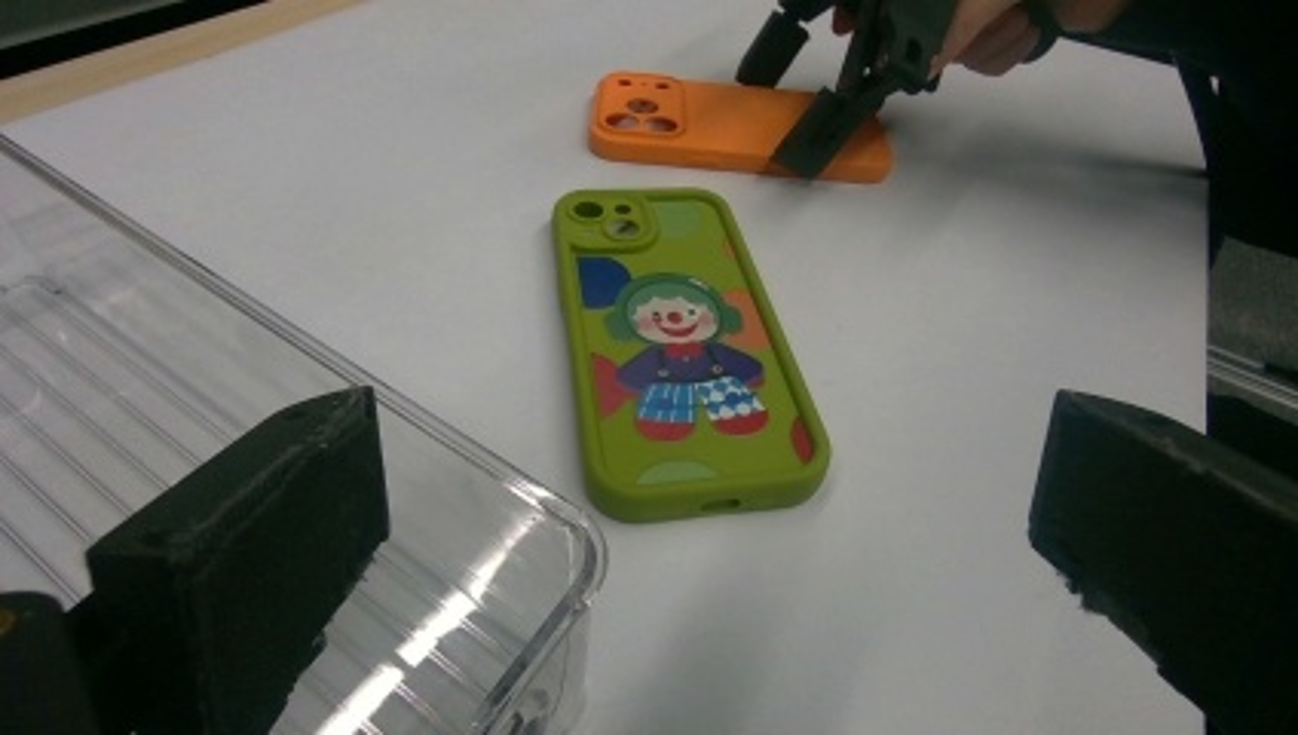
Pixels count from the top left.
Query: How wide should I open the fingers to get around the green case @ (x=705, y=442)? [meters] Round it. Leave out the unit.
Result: 0.08
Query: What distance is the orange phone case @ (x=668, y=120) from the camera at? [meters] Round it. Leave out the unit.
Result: 0.33
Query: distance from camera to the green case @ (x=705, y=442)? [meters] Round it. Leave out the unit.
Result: 0.20
